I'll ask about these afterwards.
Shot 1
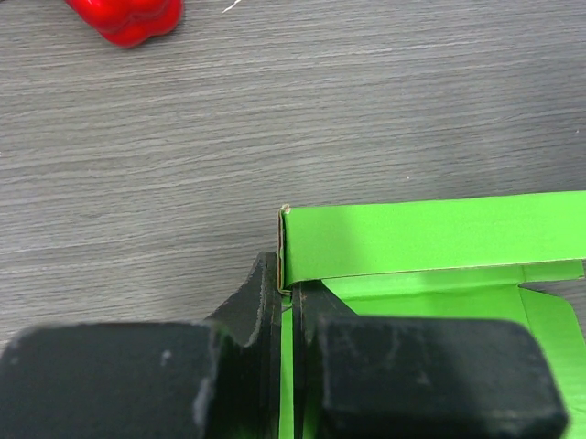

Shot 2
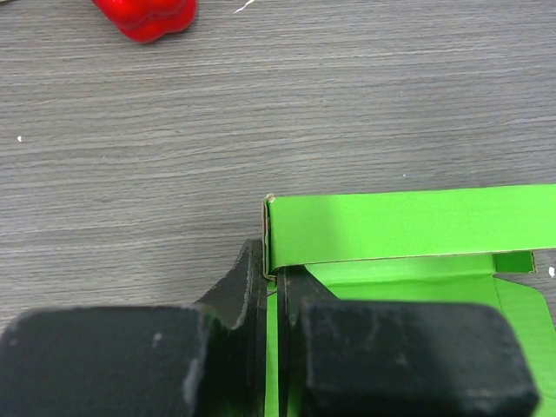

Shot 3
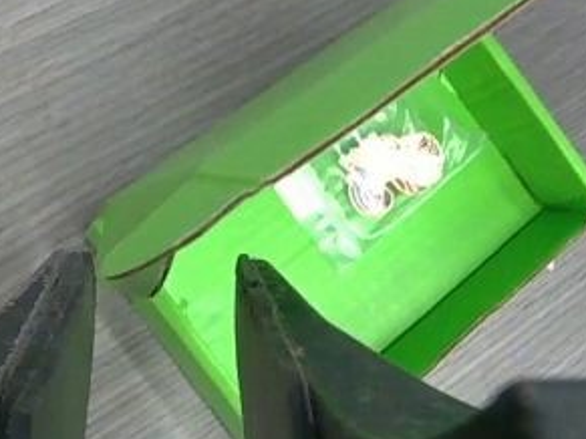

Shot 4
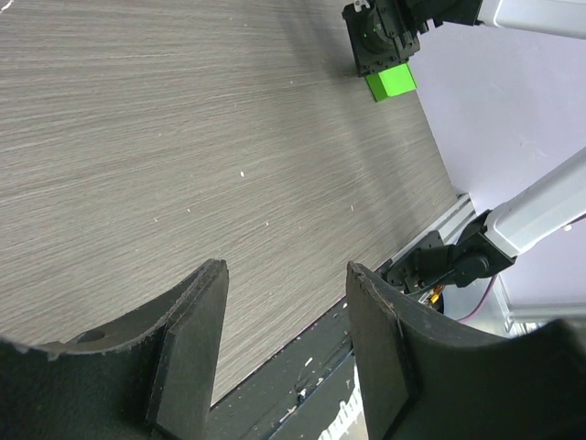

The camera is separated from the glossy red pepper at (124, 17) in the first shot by 17.3 cm.
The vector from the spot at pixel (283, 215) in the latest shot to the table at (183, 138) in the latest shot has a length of 14.1 cm.
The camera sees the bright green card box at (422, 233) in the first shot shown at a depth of 10.5 cm.
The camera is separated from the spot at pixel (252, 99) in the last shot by 43.2 cm.
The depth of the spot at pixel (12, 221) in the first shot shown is 17.9 cm.
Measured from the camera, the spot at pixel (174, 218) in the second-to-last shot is 12.0 cm away.
